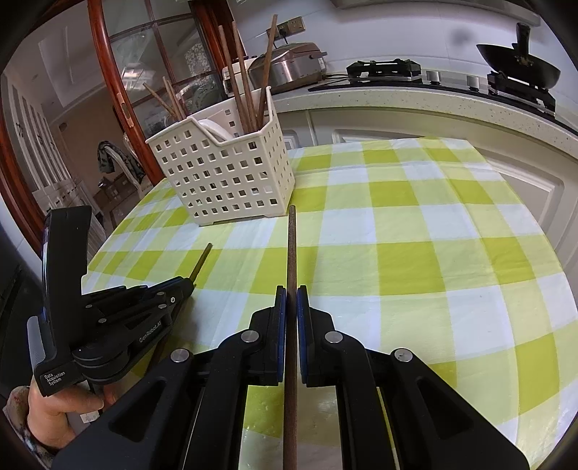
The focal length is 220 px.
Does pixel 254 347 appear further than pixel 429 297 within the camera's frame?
No

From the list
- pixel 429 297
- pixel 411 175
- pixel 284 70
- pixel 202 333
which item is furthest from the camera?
pixel 284 70

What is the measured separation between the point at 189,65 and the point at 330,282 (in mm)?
1505

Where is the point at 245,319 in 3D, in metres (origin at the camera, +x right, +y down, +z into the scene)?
(-0.038, 0.068, 0.177)

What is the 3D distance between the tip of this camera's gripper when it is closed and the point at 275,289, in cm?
6.6

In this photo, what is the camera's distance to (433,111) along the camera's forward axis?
318 millimetres

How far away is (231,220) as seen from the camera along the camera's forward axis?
0.29 metres

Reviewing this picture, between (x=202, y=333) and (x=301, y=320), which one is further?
(x=202, y=333)

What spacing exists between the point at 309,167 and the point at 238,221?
15.0 centimetres

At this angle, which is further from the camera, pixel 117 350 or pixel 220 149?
pixel 220 149

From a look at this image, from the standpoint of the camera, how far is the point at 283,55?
0.63 meters

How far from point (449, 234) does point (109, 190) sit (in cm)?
608.2

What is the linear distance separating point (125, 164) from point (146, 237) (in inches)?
80.30

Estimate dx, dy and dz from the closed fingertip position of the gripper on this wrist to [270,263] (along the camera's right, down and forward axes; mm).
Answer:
(-21, -13, 89)

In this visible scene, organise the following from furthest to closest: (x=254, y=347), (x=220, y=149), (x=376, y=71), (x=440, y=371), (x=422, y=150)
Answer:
(x=376, y=71) > (x=422, y=150) > (x=220, y=149) > (x=440, y=371) > (x=254, y=347)

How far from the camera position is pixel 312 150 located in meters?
0.41

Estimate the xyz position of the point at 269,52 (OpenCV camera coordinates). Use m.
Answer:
(-0.024, -0.214, 0.190)

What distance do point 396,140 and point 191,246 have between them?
40.0cm

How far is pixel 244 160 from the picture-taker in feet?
0.73

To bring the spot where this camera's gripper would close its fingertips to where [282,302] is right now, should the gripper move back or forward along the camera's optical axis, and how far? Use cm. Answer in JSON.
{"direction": "back", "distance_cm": 2.5}

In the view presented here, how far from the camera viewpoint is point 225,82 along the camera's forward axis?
928mm

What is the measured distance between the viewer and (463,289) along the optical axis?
0.14 m

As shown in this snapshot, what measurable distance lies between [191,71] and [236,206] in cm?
134.3

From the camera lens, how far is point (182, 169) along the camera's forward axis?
243 millimetres

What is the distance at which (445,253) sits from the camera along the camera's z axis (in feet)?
0.55

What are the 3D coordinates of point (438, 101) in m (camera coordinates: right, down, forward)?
(0.278, -0.258, 0.291)

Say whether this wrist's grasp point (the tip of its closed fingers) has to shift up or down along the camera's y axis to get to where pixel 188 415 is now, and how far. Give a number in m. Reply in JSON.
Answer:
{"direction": "down", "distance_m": 0.021}
